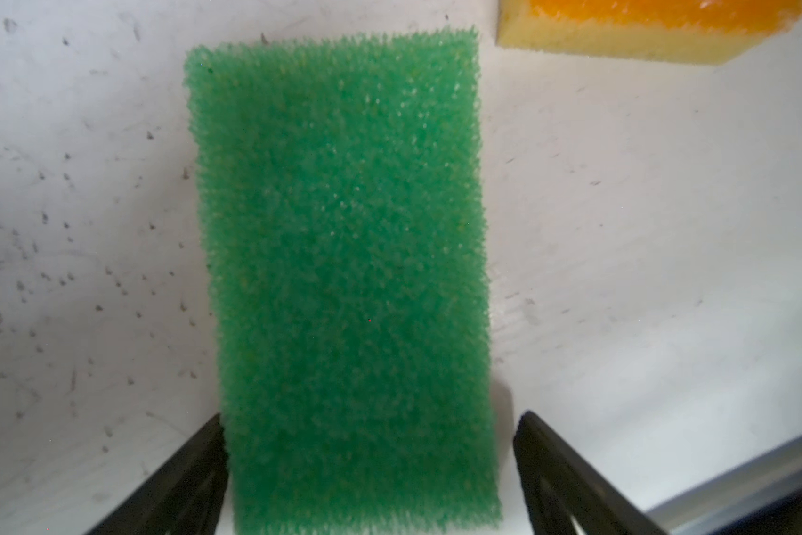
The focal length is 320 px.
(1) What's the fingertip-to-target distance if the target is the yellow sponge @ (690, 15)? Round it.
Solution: Distance is 13 cm.
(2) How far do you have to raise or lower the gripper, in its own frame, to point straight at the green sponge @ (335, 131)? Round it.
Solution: The TCP, moving up or down in the gripper's own frame to center on the green sponge @ (335, 131), needs to go 8 cm up.
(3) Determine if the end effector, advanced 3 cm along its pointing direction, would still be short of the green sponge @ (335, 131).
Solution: No.
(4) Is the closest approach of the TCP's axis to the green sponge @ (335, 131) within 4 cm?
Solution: No.
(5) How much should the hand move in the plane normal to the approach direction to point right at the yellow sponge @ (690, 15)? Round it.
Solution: Move the gripper 8 cm right and 10 cm up.
